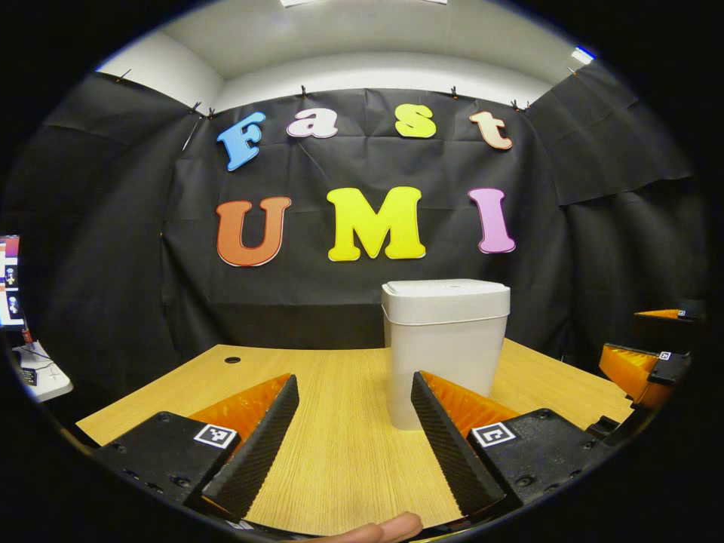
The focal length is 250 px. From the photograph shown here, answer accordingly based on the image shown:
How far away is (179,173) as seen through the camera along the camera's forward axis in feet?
2.33

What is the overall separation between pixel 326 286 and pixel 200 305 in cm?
48.4

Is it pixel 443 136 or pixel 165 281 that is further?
pixel 443 136

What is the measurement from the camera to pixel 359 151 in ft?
2.73

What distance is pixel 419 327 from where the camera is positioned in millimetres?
284

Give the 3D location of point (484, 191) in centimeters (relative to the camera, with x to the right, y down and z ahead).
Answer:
(47.8, -35.9, 80.9)

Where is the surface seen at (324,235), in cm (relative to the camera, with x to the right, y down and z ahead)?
(-12.6, -13.9, 80.4)

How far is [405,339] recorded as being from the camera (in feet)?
0.95

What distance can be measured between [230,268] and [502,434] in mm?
870

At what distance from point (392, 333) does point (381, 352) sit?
43.7 centimetres

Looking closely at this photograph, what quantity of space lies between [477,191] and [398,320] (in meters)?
0.78

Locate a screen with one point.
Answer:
[5,282]

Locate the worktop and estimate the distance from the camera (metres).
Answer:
(332,460), 0.239 metres

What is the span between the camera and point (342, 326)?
75.6cm

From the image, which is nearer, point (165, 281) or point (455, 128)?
point (165, 281)

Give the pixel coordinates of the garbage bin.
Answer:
(444, 354)

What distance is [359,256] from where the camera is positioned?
801 mm

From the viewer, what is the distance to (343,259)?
79.4cm

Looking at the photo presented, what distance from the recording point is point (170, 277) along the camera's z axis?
27.65 inches
